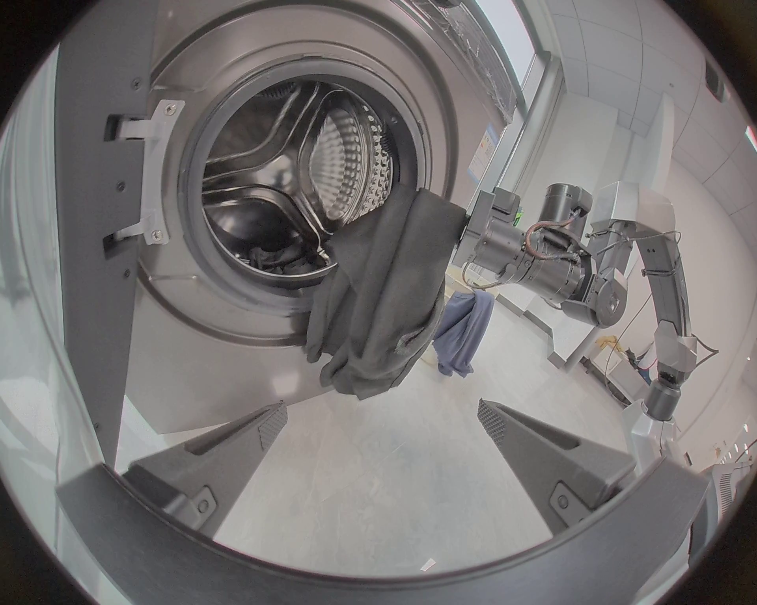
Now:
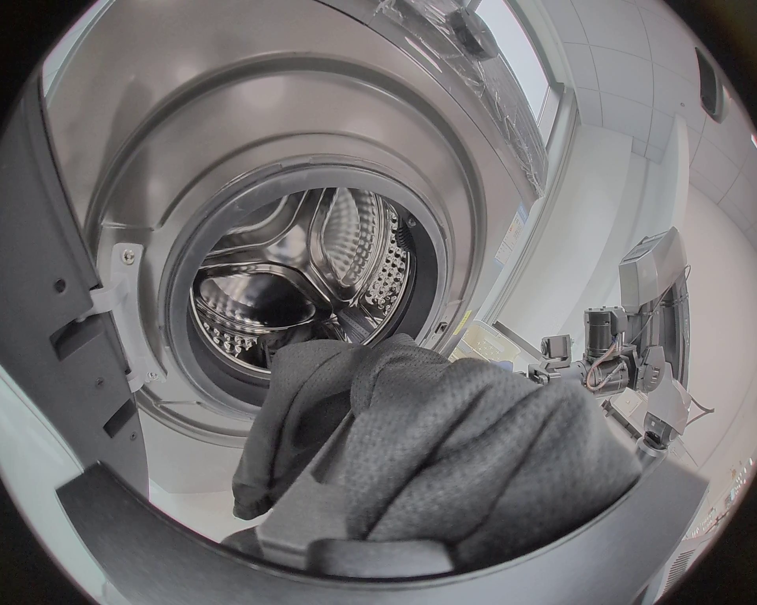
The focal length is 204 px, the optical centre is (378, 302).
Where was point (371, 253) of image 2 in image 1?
[357, 180]
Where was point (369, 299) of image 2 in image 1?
hidden
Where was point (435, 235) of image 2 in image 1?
[414, 129]
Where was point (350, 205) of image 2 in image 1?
[335, 137]
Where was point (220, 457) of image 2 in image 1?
[211, 363]
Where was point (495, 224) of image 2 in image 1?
[467, 136]
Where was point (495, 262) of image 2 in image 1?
[470, 174]
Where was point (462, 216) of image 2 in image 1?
[436, 122]
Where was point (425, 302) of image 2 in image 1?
hidden
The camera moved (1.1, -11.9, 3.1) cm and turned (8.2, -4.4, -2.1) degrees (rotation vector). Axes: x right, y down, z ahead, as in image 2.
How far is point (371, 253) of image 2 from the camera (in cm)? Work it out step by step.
Match in image 1: (357, 180)
Lens distortion: too large to triangulate
Depth ≈ 54.5 cm
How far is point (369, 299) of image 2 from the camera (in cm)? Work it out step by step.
Match in image 1: hidden, so can't triangulate
Depth ≈ 56.8 cm
